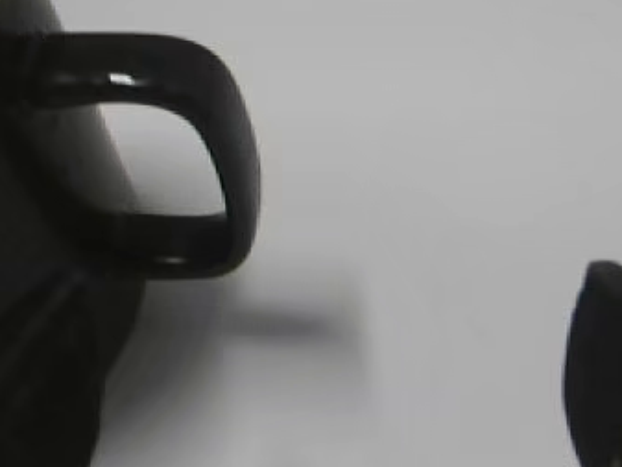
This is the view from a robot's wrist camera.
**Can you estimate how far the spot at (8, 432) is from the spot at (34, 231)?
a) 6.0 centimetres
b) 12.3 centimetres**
a

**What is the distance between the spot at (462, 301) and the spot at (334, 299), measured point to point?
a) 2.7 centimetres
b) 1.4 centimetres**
a

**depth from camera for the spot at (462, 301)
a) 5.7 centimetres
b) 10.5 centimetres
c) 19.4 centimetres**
c

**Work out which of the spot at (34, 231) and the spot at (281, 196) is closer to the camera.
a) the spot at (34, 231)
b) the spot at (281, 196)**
a

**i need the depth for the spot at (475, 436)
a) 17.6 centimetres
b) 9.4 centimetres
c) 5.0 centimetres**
a

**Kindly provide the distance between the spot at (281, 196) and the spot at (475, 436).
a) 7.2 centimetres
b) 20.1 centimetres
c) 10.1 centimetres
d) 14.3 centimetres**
a

